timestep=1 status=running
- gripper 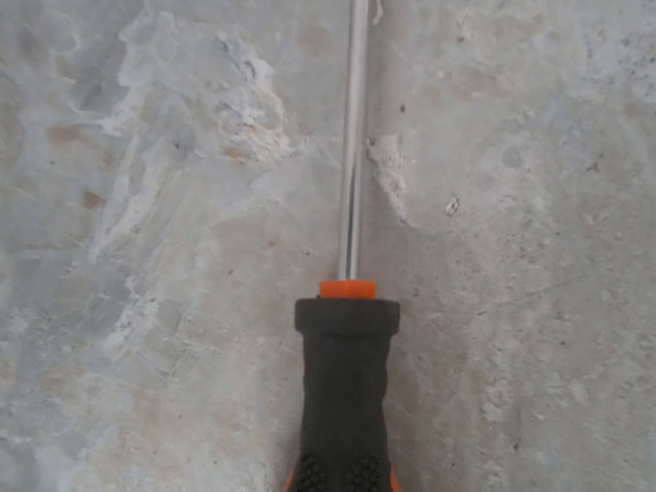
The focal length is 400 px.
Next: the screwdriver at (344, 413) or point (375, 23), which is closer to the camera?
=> the screwdriver at (344, 413)
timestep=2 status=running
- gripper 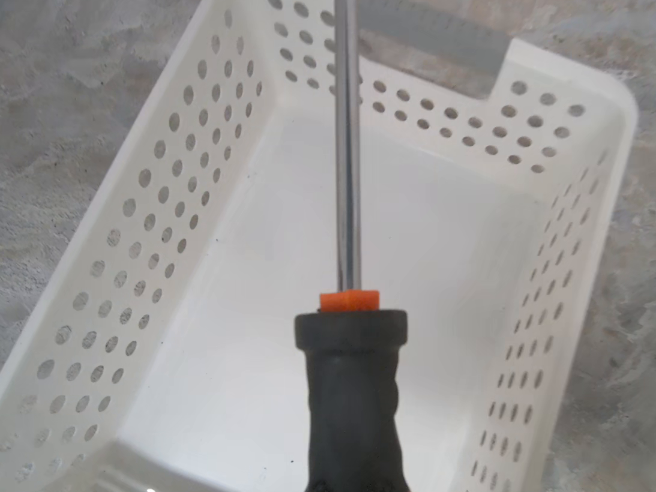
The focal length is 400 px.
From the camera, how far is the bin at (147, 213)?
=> around 22.7 centimeters
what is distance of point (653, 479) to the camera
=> around 19.5 centimeters
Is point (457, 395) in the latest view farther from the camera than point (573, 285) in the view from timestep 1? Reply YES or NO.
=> YES
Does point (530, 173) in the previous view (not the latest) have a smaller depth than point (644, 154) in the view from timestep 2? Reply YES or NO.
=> YES
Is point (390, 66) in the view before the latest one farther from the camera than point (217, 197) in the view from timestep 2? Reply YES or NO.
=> NO
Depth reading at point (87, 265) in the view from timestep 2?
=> around 20.4 centimeters
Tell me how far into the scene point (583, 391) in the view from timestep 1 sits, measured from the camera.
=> around 9.6 centimeters
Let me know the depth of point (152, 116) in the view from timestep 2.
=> around 21.2 centimeters
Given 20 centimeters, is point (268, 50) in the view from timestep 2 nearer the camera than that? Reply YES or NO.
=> NO
